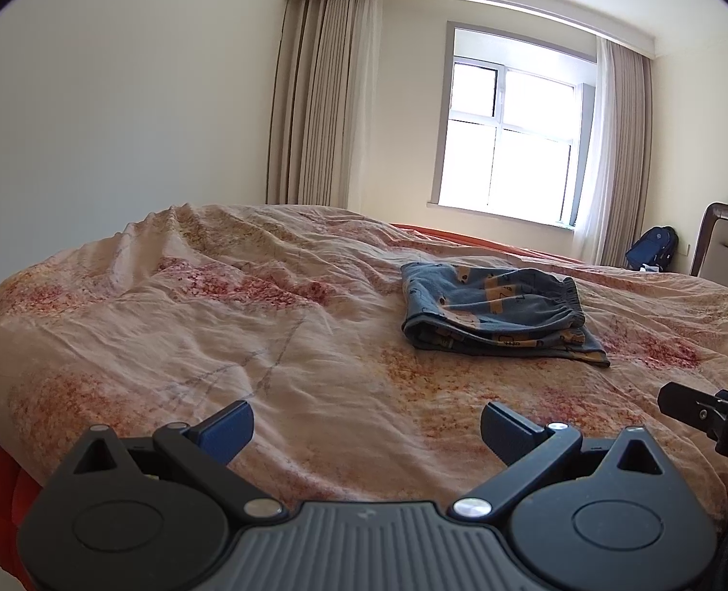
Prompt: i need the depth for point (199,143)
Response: It's about 1767 millimeters away.

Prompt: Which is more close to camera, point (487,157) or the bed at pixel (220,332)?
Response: The bed at pixel (220,332).

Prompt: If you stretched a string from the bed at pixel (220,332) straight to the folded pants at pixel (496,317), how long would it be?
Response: Straight line: 270 millimeters.

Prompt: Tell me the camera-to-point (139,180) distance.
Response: 1371 millimeters.

